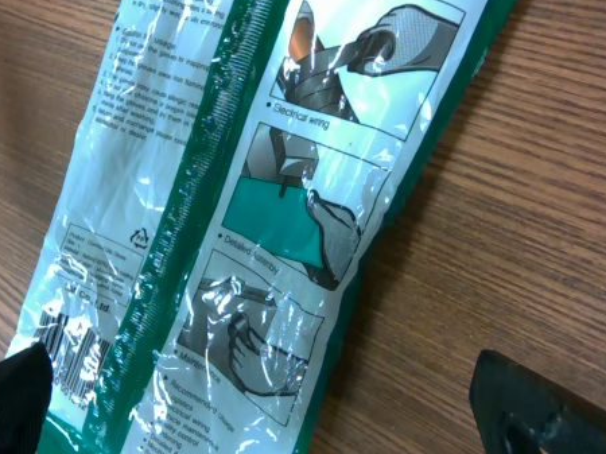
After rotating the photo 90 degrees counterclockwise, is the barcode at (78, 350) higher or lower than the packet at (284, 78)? lower
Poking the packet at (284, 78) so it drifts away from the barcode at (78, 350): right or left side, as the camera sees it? left
